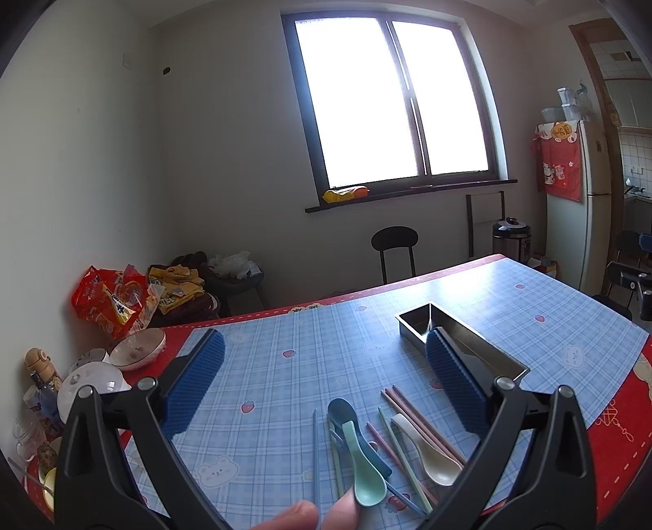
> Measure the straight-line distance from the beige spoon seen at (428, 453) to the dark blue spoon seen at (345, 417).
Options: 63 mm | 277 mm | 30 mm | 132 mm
132 mm
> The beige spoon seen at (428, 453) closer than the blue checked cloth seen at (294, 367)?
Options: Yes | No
Yes
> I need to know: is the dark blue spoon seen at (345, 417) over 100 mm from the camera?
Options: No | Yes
Yes
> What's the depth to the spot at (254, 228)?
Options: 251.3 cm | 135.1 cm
135.1 cm
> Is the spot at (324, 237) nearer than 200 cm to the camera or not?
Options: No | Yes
Yes
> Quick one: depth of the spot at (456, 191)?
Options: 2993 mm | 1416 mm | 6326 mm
1416 mm
